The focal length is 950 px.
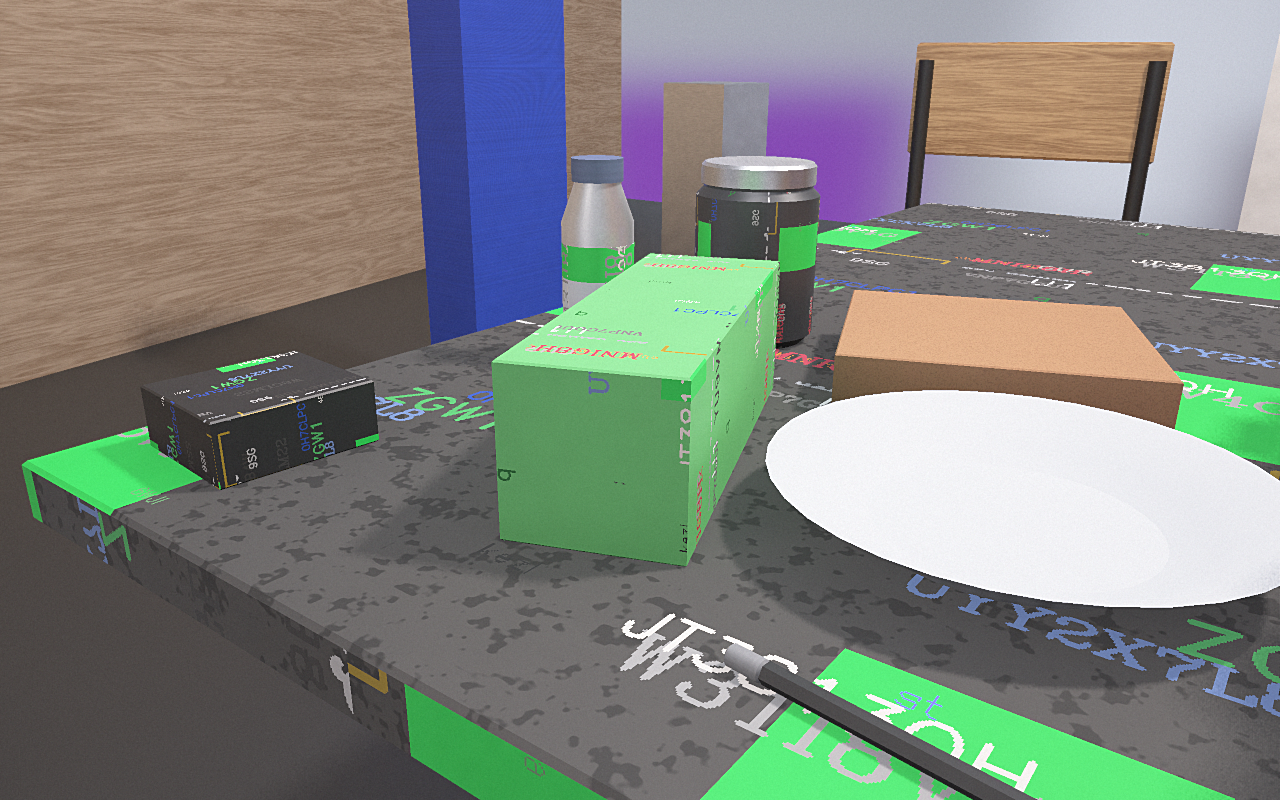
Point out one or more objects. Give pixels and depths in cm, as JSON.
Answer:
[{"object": "box", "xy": [1003, 352], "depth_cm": 49.1}]

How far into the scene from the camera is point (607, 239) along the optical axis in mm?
540

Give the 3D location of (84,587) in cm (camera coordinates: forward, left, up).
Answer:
(155.2, 90.6, -30.6)

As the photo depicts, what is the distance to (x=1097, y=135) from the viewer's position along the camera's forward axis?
1668 millimetres

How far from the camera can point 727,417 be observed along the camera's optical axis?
394 mm

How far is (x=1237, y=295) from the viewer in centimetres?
75.1

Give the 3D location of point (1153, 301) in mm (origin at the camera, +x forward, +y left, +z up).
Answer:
(730, -394, 76)

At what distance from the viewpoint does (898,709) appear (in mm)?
267

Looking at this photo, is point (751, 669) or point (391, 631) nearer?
point (751, 669)

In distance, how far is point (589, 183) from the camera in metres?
0.536

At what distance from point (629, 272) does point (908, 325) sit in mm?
171

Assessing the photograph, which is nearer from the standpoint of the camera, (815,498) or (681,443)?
(681,443)

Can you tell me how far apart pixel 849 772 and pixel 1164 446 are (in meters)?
0.241

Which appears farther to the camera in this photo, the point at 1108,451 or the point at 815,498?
the point at 1108,451

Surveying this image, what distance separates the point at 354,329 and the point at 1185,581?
2957 mm

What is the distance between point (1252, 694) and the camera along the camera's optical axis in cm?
27.4

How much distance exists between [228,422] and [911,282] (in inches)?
22.37

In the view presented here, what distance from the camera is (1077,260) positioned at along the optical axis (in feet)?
2.892
